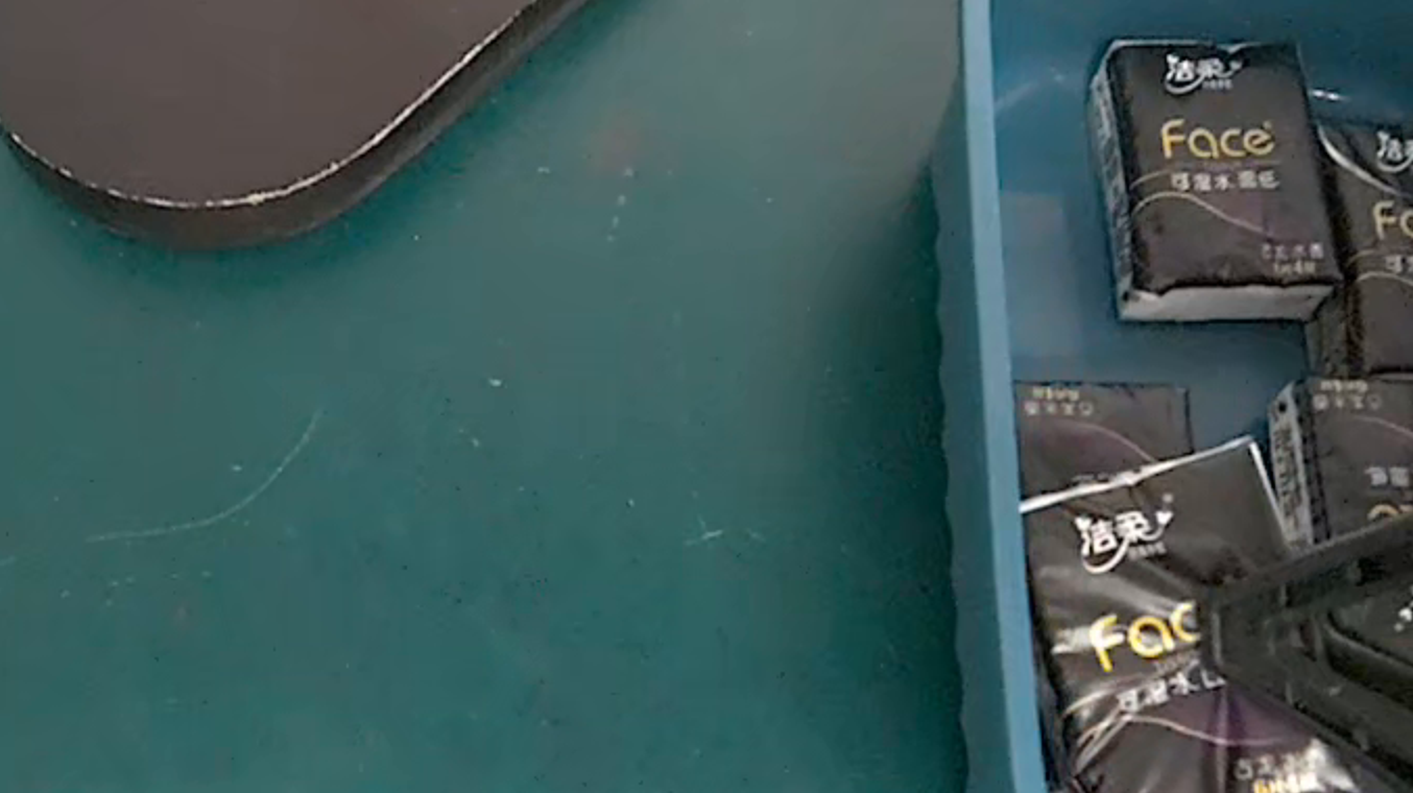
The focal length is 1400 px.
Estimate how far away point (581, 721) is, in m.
0.304
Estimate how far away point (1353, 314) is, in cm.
32.1
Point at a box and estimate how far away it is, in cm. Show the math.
Position in the image: (1222, 234)
Endpoints: (1191, 44), (1233, 318)
Span in the image = √((1233 − 1191)² + (318 − 44)²) = 277 px
Physical span ≈ 6.4 cm
Depth = focal length × physical span ÷ span in the image = 1400 × 6.4 ÷ 277 = 32.3 cm
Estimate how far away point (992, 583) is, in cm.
25.5
